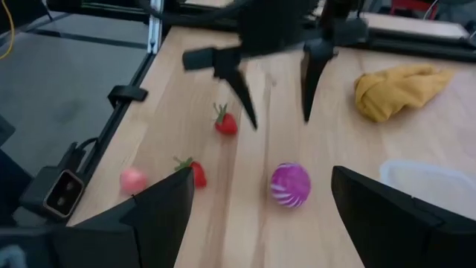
Looking at the red toy strawberry at x=201, y=184 and the small red strawberry at x=225, y=123, the one lying closer to the gripper's fingertips is the red toy strawberry.
The vertical direction in the picture that takes the purple fruit at x=290, y=178 to the small red strawberry at x=225, y=123 is up.
The sideways direction that takes the gripper toward the purple fruit at x=290, y=178 is right.
